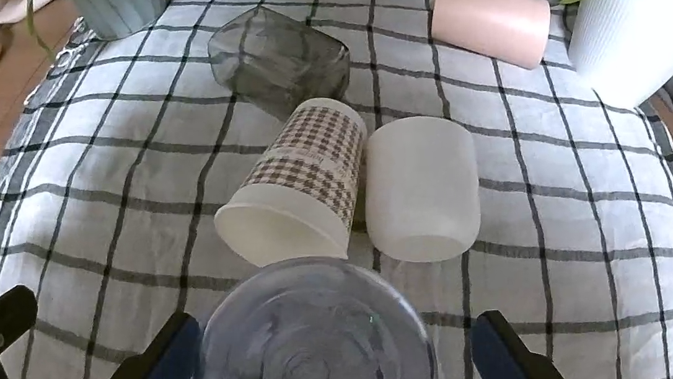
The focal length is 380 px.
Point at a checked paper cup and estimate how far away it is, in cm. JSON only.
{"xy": [299, 184], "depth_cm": 17.8}
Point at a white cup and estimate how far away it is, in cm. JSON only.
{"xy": [420, 190], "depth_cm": 19.0}
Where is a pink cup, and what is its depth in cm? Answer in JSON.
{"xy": [491, 26], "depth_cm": 28.8}
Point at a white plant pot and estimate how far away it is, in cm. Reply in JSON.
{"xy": [634, 35], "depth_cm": 23.6}
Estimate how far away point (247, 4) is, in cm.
36.6
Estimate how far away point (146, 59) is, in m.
0.322
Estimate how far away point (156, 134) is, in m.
0.276
